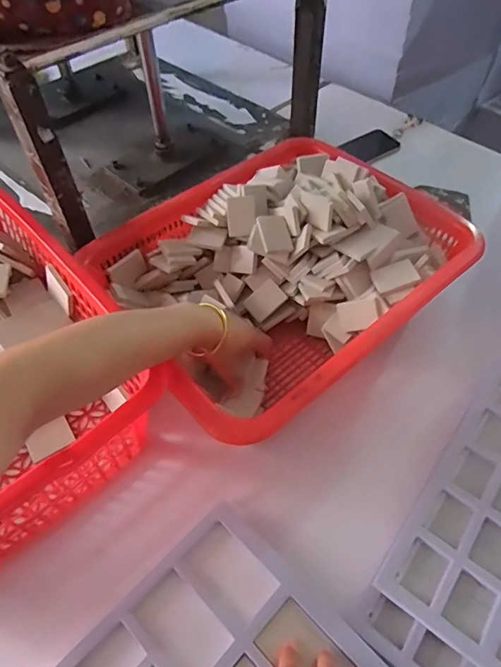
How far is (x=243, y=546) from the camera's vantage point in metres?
0.493

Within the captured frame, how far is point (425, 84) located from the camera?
3.851ft

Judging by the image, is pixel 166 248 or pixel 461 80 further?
pixel 461 80

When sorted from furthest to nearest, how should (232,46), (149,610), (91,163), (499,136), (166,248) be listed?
1. (499,136)
2. (232,46)
3. (91,163)
4. (166,248)
5. (149,610)

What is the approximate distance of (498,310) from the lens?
0.697 meters

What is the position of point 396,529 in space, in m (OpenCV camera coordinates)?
(0.160, 0.215, 0.506)

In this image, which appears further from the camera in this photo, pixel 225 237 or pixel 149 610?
pixel 225 237

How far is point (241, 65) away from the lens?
48.01 inches

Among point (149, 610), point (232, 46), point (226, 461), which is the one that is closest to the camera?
point (149, 610)

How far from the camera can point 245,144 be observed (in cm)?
87.2

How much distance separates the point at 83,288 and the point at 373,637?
1.646 ft

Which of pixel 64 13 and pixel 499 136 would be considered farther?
pixel 499 136

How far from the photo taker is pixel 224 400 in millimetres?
577

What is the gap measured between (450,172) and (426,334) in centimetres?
39.0

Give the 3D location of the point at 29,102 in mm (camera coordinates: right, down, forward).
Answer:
(-234, -244, 486)

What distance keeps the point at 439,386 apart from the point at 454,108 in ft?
3.424

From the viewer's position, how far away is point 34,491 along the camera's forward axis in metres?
0.378

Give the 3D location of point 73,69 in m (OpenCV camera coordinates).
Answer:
(-0.382, -0.571, 0.993)

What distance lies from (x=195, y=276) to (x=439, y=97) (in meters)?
0.978

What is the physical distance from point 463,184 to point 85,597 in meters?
0.889

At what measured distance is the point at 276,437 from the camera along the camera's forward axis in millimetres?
591

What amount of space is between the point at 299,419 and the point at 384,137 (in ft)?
2.193

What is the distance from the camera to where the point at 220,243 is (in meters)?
0.660
